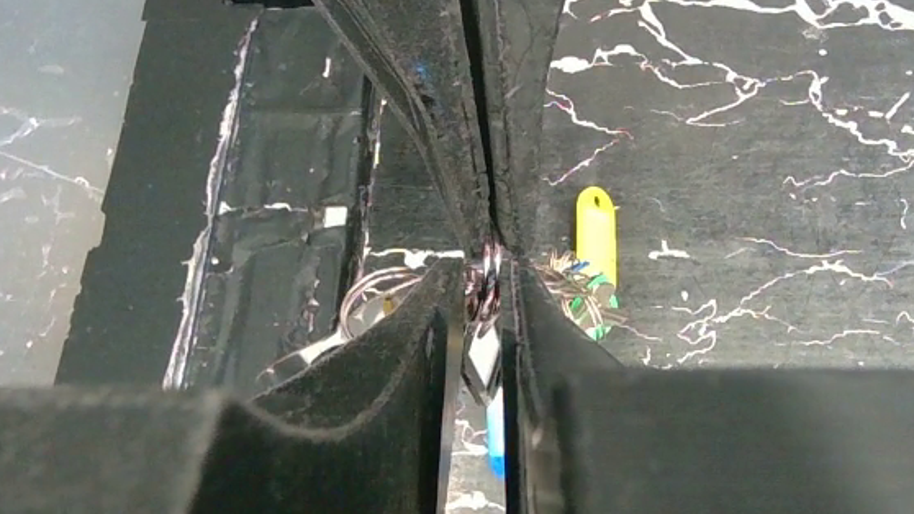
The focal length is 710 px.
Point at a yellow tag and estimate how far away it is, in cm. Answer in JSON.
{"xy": [593, 236], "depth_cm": 29.5}
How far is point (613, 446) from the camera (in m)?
0.033
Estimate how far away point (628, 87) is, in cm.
33.3
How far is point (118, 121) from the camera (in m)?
0.346
